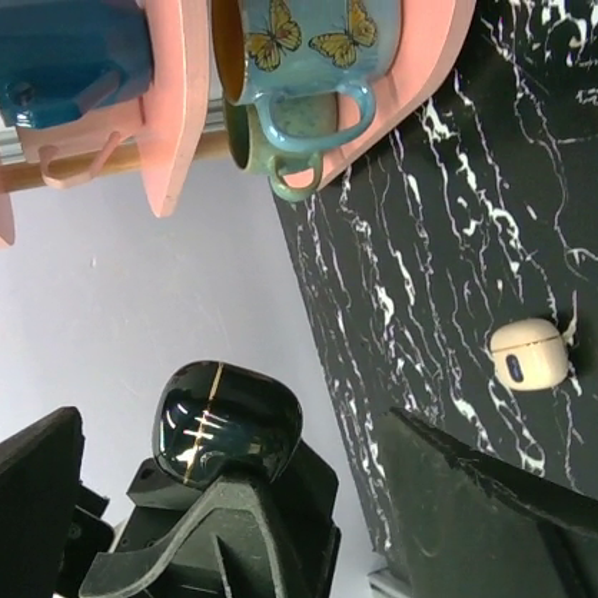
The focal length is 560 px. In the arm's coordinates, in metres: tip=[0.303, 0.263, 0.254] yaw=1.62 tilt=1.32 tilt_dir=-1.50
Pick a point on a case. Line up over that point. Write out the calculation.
Case: pixel (226, 418)
Spot straight below the gripper: right of the picture
Offset right in the picture ≈ -0.006 m
Offset up in the picture ≈ -0.010 m
Picture right, in the arm's axes = (cos(yaw), sin(yaw)) = (cos(1.62), sin(1.62)) = (-0.049, 0.999)
Picture up, in the arm's axes = (-sin(yaw), cos(yaw)) = (-0.999, -0.049)
Move = offset right × picture right + offset up × picture up = -0.006 × (-0.049, 0.999) + (-0.010) × (-0.999, -0.049) = (0.010, -0.006) m
New position = tip + move = (0.303, 0.263) + (0.010, -0.006) = (0.313, 0.257) m
Length of the move = √(0.010² + (-0.006)²) = 0.012 m
Already lined up (within 0.02 m)? 0.012 < 0.02, so yes
